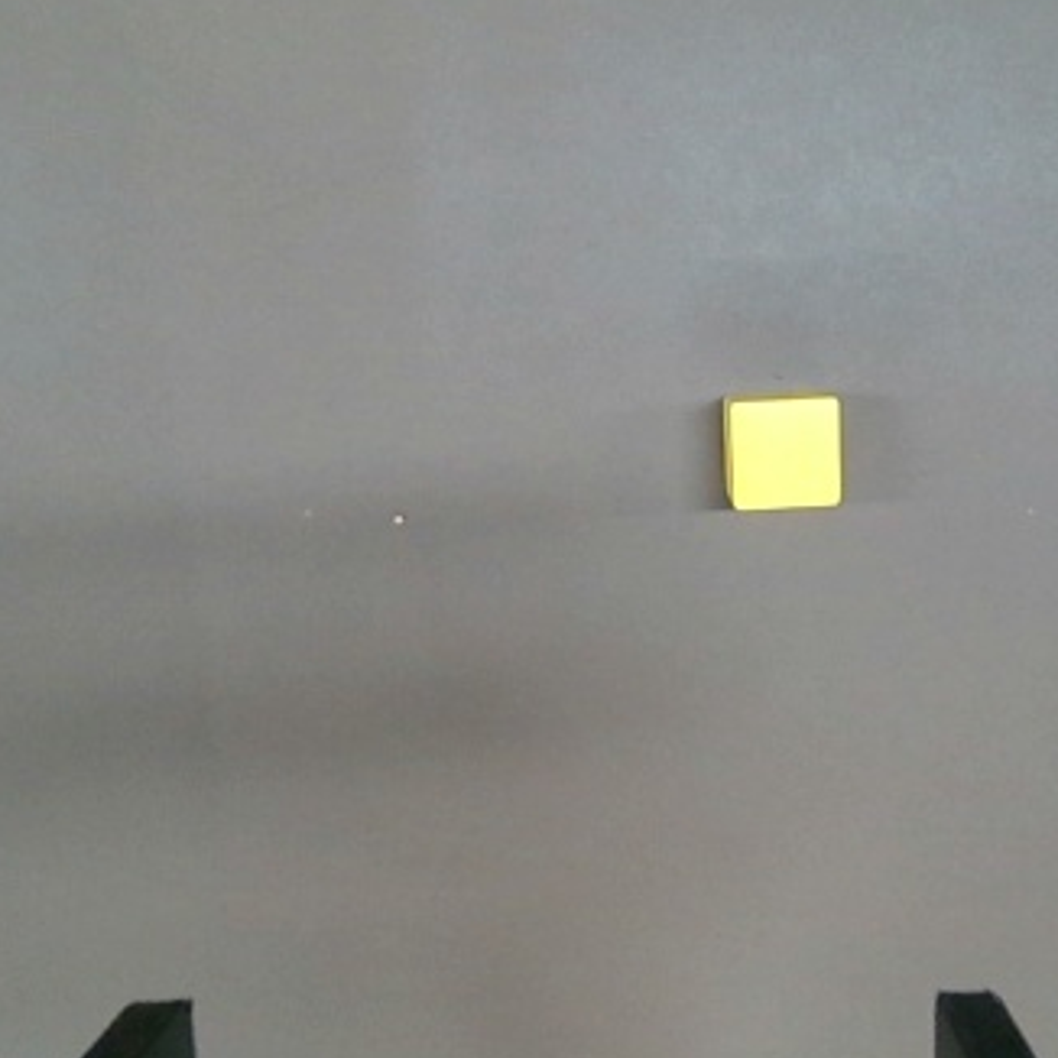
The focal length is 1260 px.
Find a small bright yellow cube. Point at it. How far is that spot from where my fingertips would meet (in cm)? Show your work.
Where the fingertips would meet: at (567, 1020), depth ≈ 16.4 cm
Small bright yellow cube: at (783, 442), depth ≈ 57.0 cm
Ahead = object depth - fingertip depth = 57.0 - 16.4 = 40.6 cm
Right of the fingertips ≈ 7.1 cm
Down from the fingertips ≈ -11.4 cm
Distance = √(ahead² + right² + down²) = √(40.6² + 7.1² + (-11.4)²) = 42.8 cm
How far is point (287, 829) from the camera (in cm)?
65.9
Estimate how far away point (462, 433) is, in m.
0.618
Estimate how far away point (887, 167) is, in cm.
59.3
